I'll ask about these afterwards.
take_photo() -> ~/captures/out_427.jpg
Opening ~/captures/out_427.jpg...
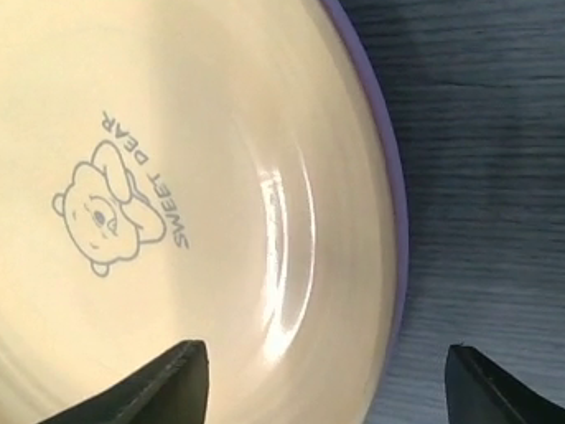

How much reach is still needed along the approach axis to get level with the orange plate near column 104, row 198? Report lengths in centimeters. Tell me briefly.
6.0 centimetres from the fingertips.
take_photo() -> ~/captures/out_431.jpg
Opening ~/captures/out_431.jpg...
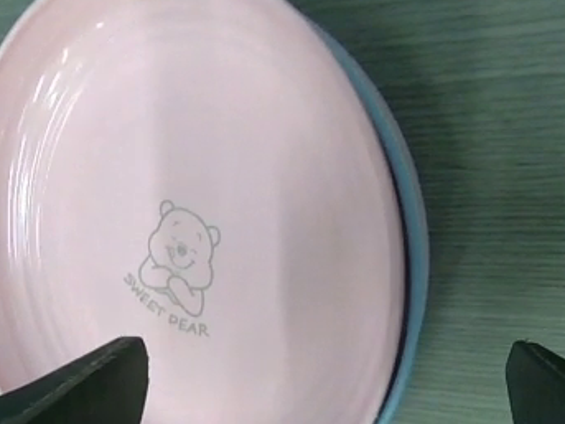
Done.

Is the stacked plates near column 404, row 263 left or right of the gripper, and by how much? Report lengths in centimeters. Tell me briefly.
Roughly 2.3 centimetres right.
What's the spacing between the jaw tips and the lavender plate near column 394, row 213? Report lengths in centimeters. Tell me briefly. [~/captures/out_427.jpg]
The lavender plate near column 394, row 213 is 3.7 centimetres away.
